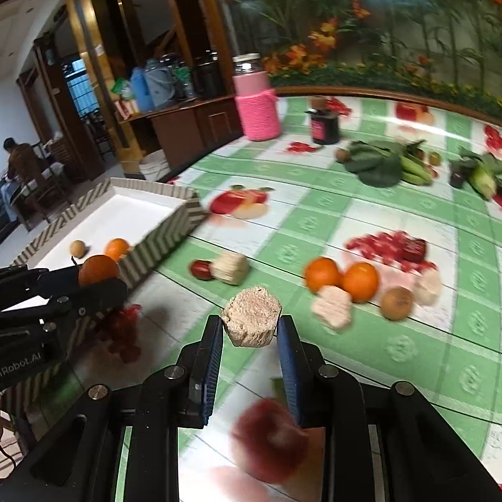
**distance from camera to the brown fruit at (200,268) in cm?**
23.5 cm

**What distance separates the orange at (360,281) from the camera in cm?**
17.7 cm

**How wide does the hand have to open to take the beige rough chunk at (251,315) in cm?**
2.6 cm

